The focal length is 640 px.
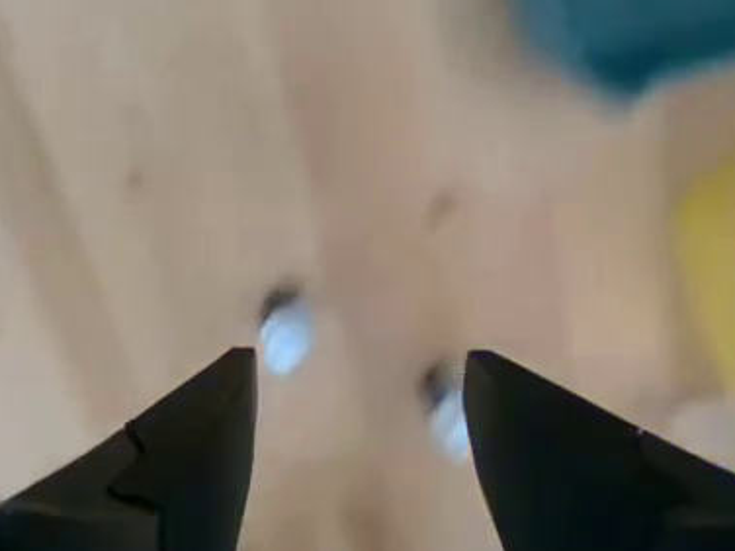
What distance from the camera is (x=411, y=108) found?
0.803ft

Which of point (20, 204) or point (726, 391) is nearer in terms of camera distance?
point (20, 204)

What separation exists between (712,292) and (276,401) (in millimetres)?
195

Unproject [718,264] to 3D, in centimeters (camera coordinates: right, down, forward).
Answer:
(14.8, -0.5, 28.4)

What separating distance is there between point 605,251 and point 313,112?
0.442 feet

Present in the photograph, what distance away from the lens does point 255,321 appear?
0.265 metres

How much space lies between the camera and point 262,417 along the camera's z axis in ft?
0.923

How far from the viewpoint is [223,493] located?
0.080 m

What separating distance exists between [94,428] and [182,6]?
0.182m

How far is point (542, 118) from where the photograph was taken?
0.829 ft

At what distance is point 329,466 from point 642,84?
201 mm

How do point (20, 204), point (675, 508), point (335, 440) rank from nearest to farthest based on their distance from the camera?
1. point (675, 508)
2. point (20, 204)
3. point (335, 440)

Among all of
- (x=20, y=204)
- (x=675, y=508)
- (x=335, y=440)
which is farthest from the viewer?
(x=335, y=440)

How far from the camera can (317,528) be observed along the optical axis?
305 millimetres

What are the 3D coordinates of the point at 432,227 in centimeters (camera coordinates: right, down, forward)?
(2.6, -1.9, 26.2)

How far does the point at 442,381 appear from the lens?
0.285 metres

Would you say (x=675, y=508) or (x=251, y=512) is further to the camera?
(x=251, y=512)

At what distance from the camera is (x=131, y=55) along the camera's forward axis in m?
0.225

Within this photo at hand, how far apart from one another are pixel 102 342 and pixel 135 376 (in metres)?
0.020

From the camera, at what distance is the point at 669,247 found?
279mm

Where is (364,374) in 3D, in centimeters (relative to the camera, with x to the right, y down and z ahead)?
(-0.2, 4.3, 28.0)

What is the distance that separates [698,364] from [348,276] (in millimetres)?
166

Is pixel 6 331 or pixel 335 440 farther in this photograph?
pixel 335 440
